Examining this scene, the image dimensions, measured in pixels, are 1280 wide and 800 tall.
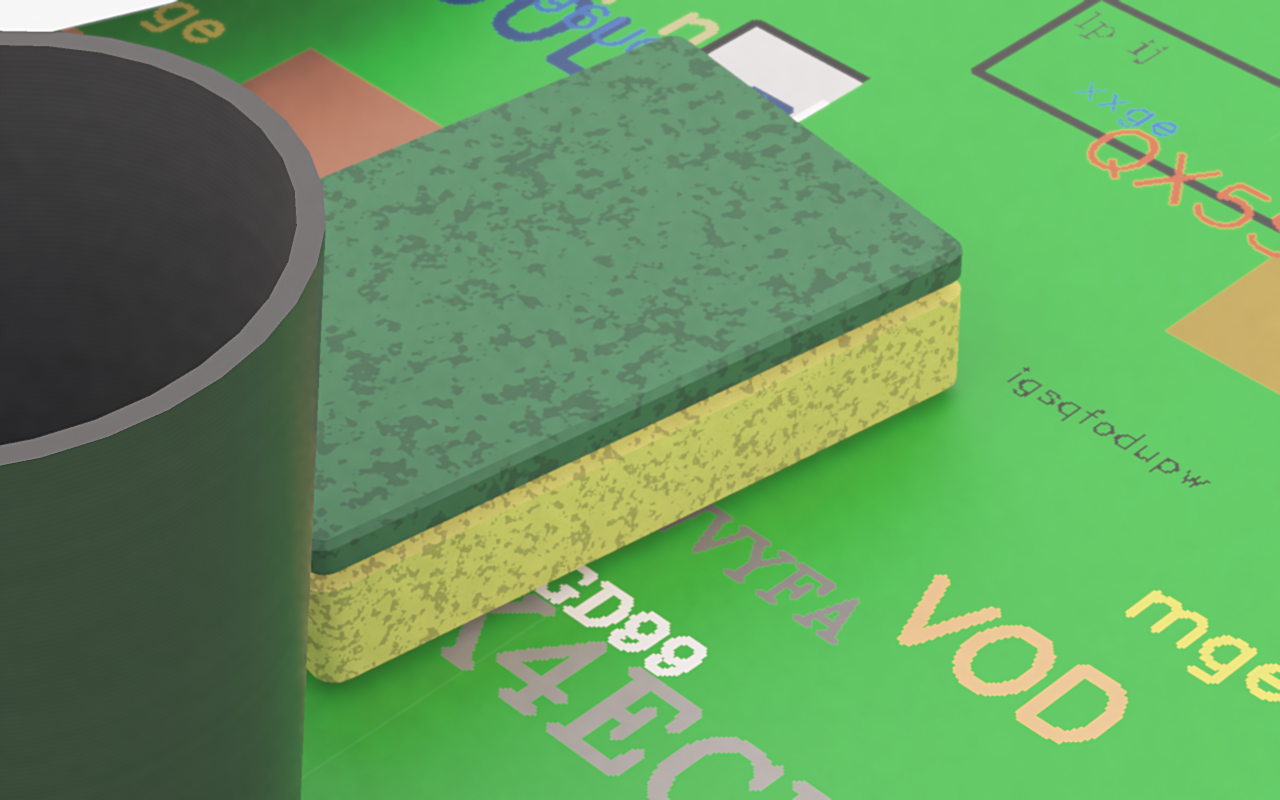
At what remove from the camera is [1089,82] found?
574 millimetres

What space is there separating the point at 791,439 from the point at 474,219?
5.5 centimetres

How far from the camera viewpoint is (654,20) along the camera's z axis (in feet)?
1.94

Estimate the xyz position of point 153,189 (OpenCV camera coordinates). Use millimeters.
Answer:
(-55, -24, 400)

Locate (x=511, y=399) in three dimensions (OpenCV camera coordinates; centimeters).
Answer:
(-1.7, 0.0, 47.2)

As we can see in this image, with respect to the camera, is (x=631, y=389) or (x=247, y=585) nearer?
(x=247, y=585)

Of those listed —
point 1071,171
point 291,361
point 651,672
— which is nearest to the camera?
point 291,361

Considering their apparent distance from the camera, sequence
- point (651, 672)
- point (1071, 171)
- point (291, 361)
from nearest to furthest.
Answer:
point (291, 361) → point (651, 672) → point (1071, 171)

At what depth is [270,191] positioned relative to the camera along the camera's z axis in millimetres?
383

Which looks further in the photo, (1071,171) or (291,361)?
(1071,171)

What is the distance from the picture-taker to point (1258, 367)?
516mm

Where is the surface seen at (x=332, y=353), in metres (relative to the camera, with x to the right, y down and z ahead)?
(-0.042, -0.006, 0.480)

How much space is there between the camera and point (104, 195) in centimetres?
40.4

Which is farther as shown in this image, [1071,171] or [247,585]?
[1071,171]

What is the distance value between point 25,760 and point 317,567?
3.48 inches

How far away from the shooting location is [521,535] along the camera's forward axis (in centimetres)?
47.1

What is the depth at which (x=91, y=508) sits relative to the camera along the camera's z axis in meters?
0.35

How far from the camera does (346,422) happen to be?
18.46 inches

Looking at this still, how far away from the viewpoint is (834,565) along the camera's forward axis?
1.588 ft

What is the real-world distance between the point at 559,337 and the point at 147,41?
13.7 centimetres

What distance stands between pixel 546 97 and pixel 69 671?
186mm

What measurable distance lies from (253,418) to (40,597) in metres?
0.03

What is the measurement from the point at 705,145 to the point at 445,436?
74mm
